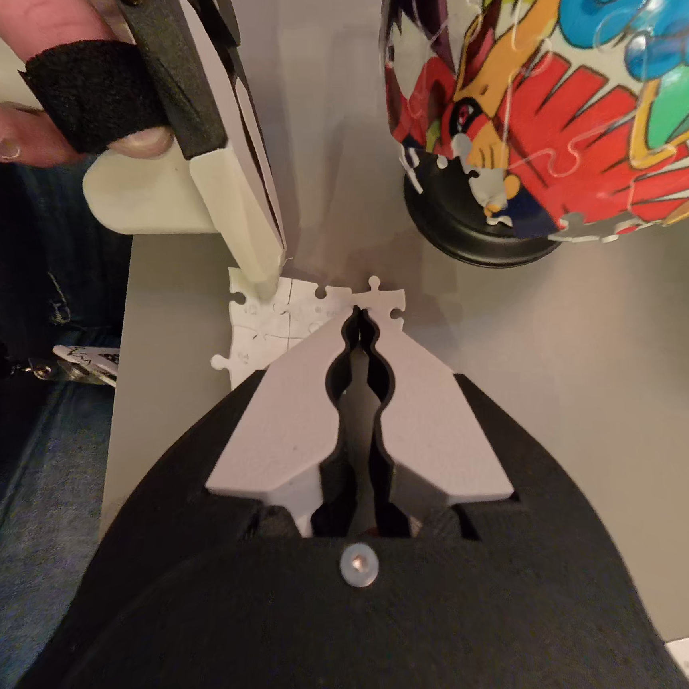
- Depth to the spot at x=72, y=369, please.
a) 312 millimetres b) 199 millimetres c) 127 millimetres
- b
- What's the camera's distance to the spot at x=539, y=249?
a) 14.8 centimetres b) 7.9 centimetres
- a
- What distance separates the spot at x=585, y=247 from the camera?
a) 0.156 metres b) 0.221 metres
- a
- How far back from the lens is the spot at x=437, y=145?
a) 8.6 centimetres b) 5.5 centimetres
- a
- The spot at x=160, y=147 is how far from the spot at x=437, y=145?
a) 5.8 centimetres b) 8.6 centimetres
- b
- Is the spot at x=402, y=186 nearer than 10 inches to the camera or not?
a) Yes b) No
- a
